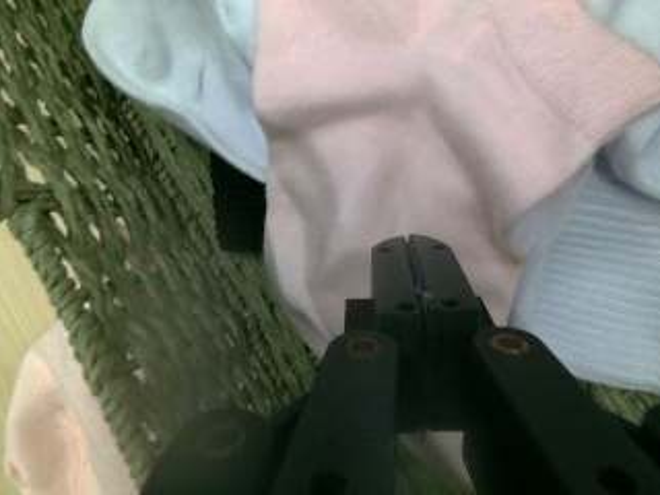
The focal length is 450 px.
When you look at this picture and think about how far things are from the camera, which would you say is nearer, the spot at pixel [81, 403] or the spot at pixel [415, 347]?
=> The spot at pixel [415, 347].
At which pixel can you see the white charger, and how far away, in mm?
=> No white charger in view.
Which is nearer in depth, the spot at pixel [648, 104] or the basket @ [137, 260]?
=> The spot at pixel [648, 104].
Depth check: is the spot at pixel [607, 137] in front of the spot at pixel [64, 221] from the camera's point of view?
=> Yes.
